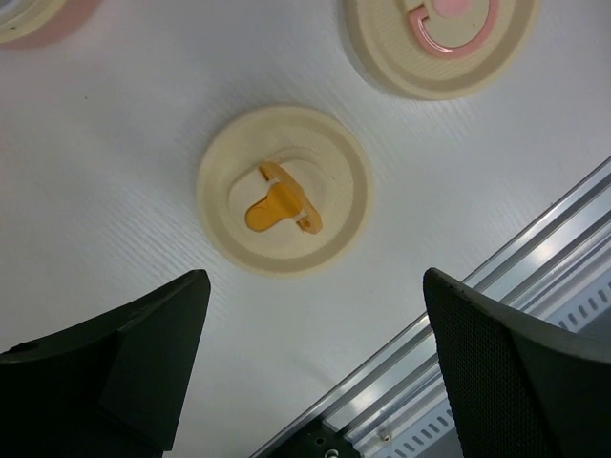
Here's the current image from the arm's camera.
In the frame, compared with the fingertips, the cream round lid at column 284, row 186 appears higher.
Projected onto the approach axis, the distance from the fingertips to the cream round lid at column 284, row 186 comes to 89 mm.
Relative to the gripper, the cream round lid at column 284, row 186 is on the left.
